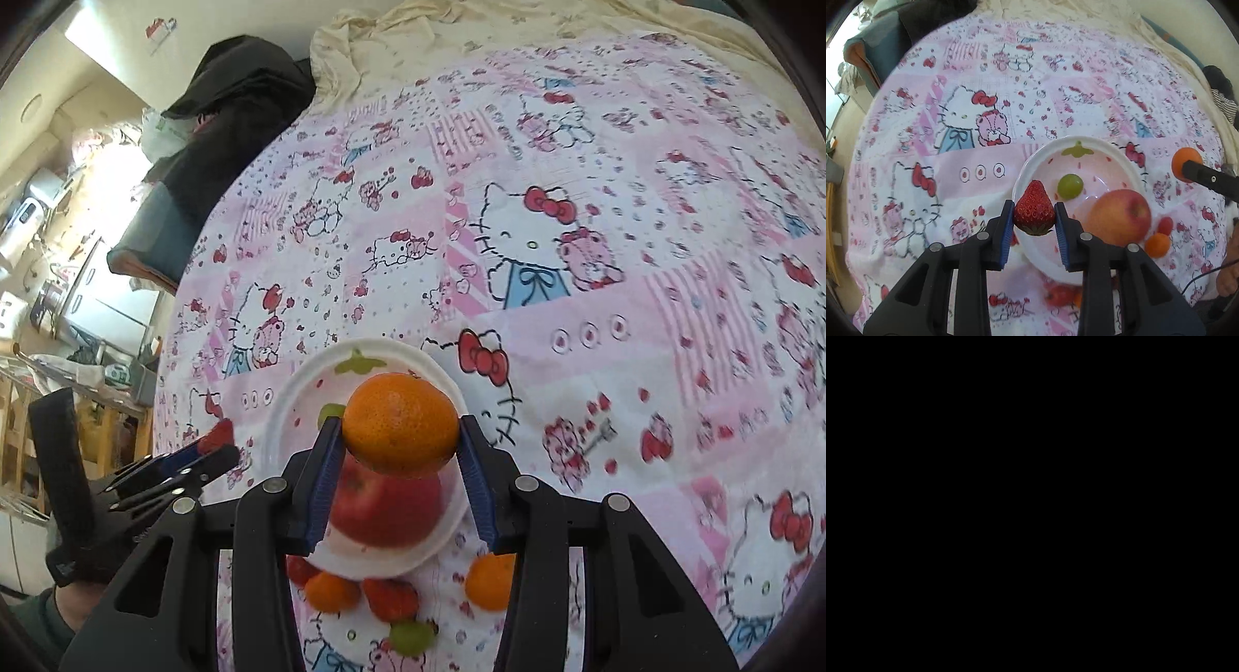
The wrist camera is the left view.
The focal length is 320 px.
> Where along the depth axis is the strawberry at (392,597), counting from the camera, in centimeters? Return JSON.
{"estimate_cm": 16.8}
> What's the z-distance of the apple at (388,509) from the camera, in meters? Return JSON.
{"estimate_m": 0.170}
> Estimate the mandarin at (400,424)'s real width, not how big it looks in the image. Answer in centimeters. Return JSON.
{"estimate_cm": 4.1}
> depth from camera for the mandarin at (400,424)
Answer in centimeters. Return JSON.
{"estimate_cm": 10.2}
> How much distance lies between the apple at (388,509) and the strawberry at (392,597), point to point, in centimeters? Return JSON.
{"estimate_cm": 7.6}
